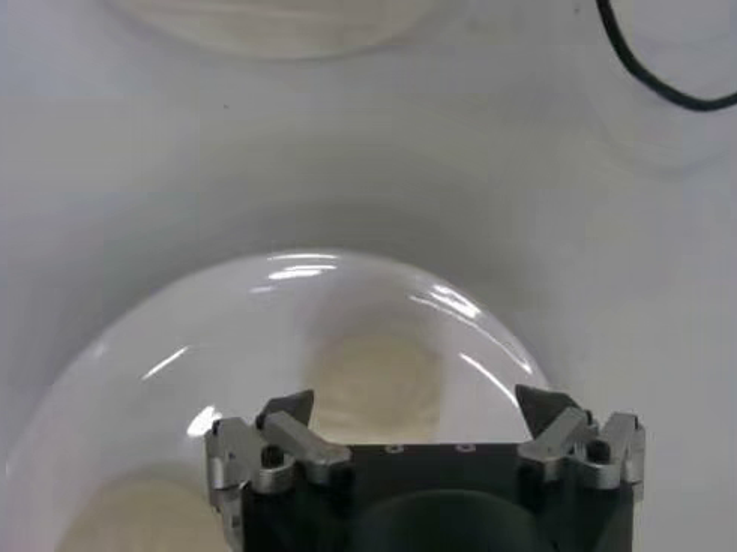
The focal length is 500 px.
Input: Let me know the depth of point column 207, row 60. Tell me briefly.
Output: Around 11.1 in.
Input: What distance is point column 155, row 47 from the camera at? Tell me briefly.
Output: Roughly 10.9 in.
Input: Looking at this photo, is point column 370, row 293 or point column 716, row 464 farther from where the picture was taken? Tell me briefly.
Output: Point column 716, row 464 is more distant.
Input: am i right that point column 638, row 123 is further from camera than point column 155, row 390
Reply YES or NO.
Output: YES
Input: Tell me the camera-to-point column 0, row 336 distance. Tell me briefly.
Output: Approximately 10.5 in.
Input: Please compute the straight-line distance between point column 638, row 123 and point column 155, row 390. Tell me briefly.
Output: 13.5 in
